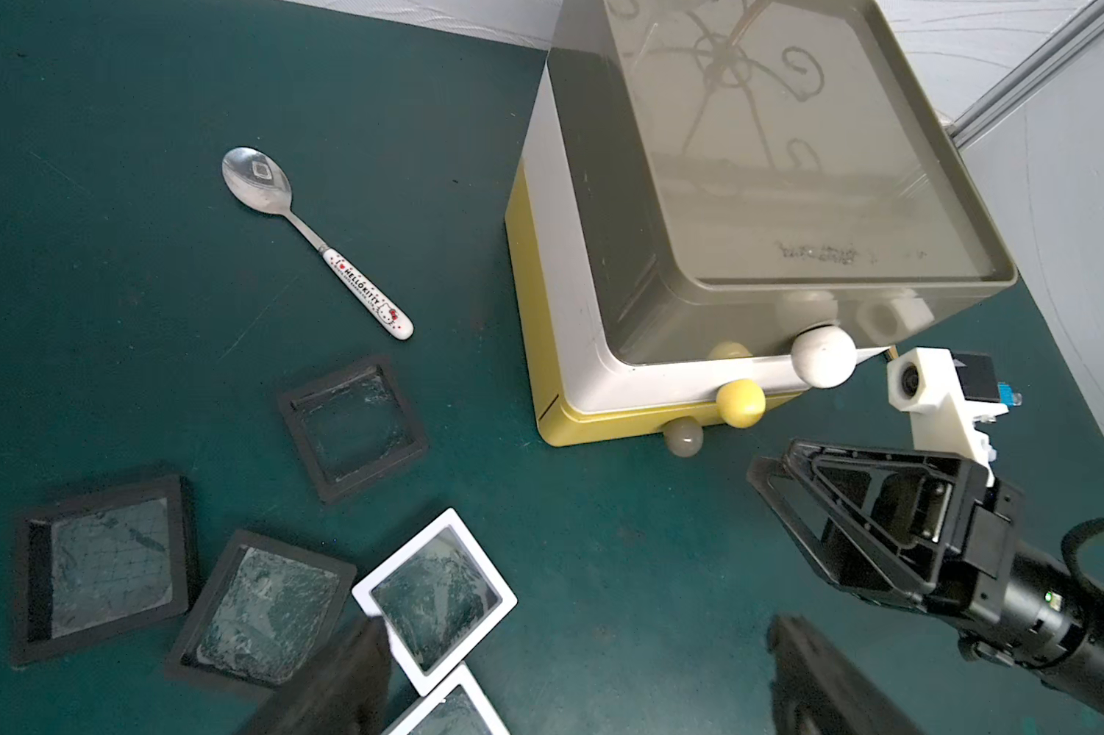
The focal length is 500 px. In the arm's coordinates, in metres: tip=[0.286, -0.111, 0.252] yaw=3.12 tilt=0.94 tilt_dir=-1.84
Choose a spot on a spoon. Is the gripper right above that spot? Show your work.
Spoon: at (257, 181)
Spot straight below the gripper: (458, 622)
Gap right in the picture ≈ -0.166 m
Gap up in the picture ≈ 0.261 m
Picture right, in the arm's axes = (cos(yaw), sin(yaw)) = (cos(3.12), sin(3.12)) = (-1.000, 0.022)
Picture up, in the arm's axes = (-sin(yaw), cos(yaw)) = (-0.022, -1.000)
Move = gap right * picture right + gap up * picture up = -0.166 * (-1.000, 0.022) + 0.261 * (-0.022, -1.000) = (0.160, -0.265) m
New position = tip + move = (0.286, -0.111) + (0.160, -0.265) = (0.446, -0.376) m
Distance to move = sqrt(0.160^2 + (-0.265)^2) = 0.310 m
Lined up (within 0.02 m)? 0.310 >= 0.02, so no
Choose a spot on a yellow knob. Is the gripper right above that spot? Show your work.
Yellow knob: at (742, 395)
Spot straight below the gripper: (458, 622)
Gap right in the picture ≈ 0.140 m
Gap up in the picture ≈ 0.113 m
Picture right, in the arm's axes = (cos(yaw), sin(yaw)) = (cos(3.12), sin(3.12)) = (-1.000, 0.022)
Picture up, in the arm's axes = (-sin(yaw), cos(yaw)) = (-0.022, -1.000)
Move = gap right * picture right + gap up * picture up = 0.140 * (-1.000, 0.022) + 0.113 * (-0.022, -1.000) = (-0.142, -0.110) m
New position = tip + move = (0.286, -0.111) + (-0.142, -0.110) = (0.144, -0.221) m
Distance to move = sqrt((-0.142)^2 + (-0.110)^2) = 0.180 m
Lined up (within 0.02 m)? 0.180 >= 0.02, so no
